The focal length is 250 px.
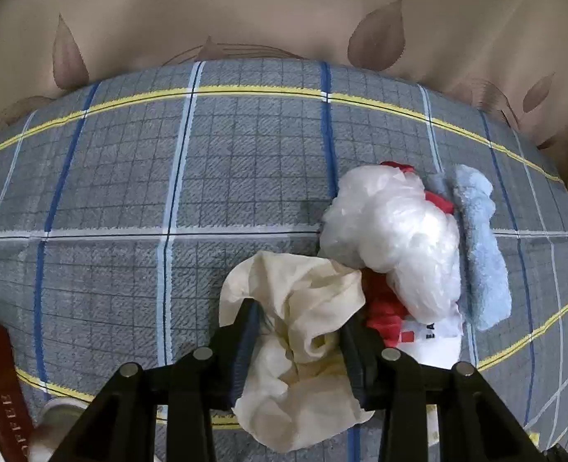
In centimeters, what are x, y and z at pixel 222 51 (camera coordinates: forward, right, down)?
(17.2, -5.4, -15.3)

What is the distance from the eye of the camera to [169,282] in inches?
5.10

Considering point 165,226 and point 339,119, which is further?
point 339,119

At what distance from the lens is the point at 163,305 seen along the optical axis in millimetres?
125

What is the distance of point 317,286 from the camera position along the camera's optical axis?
0.337 feet

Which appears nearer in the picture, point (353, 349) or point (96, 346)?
point (353, 349)

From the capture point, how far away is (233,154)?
160mm

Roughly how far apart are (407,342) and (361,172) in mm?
82

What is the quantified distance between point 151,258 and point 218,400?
0.096m

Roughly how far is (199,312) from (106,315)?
0.060m

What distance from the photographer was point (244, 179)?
0.511 feet

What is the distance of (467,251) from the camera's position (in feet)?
0.406

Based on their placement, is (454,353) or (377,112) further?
(377,112)

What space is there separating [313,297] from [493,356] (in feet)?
0.576

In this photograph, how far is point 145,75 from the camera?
0.165 meters

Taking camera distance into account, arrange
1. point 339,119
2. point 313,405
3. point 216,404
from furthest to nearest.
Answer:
point 339,119 → point 313,405 → point 216,404

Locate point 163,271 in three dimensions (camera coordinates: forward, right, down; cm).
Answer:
(13.1, -6.8, 2.2)

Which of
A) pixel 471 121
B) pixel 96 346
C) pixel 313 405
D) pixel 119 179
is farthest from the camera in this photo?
pixel 471 121

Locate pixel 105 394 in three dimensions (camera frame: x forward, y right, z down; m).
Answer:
(0.050, -0.055, 0.049)

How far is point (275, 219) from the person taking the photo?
15.0cm

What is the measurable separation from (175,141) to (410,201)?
15.1cm

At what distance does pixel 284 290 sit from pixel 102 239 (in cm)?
12.1

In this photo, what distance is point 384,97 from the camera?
188 mm
